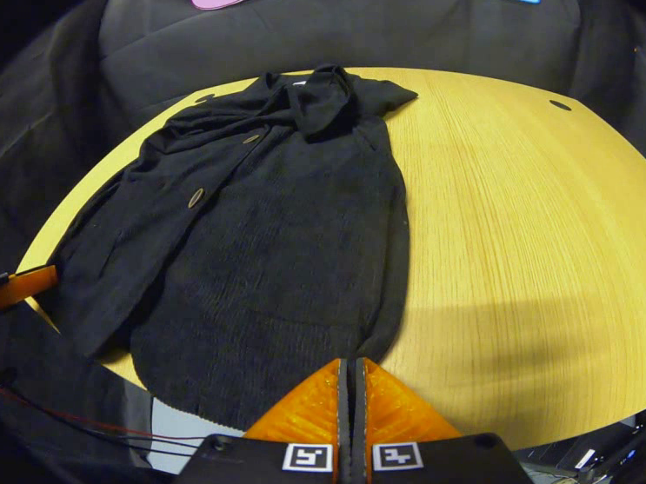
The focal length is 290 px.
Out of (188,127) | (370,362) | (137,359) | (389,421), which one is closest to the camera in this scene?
(389,421)

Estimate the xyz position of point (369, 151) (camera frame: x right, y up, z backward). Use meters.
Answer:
(0.042, 0.099, -0.258)

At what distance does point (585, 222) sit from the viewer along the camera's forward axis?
0.595 feet

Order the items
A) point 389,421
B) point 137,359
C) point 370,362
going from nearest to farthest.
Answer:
point 389,421 < point 370,362 < point 137,359

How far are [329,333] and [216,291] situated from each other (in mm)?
79

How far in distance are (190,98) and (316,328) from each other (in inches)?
32.17

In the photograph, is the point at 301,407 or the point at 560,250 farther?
the point at 560,250

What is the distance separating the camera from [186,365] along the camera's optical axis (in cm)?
14.0

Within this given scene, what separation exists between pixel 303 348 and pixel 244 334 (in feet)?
0.12

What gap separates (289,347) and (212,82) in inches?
37.09

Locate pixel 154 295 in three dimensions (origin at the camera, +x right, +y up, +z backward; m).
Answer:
(-0.122, -0.039, -0.177)

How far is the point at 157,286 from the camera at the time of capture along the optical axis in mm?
182

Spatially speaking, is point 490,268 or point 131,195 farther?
point 131,195

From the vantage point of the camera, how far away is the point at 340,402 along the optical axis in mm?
90

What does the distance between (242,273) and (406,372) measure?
0.12m

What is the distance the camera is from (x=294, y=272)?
0.17 meters

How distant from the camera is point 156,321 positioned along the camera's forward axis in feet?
0.54

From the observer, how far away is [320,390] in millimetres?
99

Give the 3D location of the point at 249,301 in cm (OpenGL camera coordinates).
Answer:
(-4.4, -3.9, -16.3)

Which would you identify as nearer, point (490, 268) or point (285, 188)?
point (490, 268)

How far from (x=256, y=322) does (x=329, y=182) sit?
14.0 centimetres

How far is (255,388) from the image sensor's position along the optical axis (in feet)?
0.41

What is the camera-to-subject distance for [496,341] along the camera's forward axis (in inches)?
5.05
